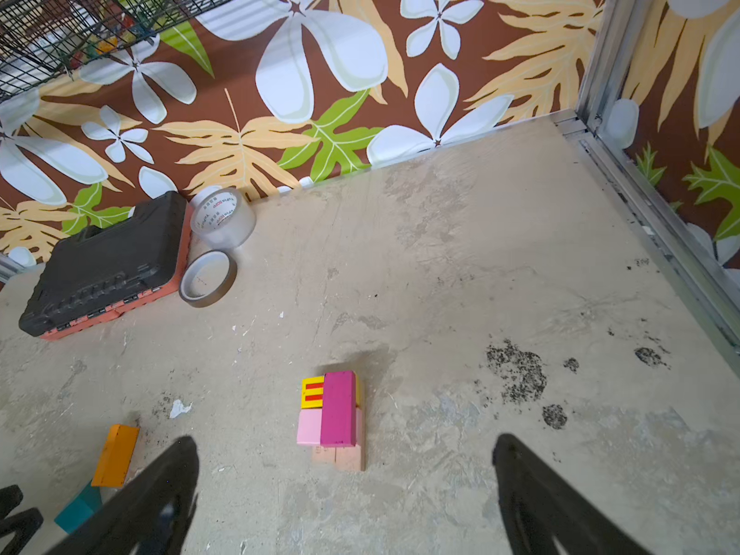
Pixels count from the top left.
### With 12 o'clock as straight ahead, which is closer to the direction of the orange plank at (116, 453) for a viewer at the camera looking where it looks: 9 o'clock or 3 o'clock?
9 o'clock

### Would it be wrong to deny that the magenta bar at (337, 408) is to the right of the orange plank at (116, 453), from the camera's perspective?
yes

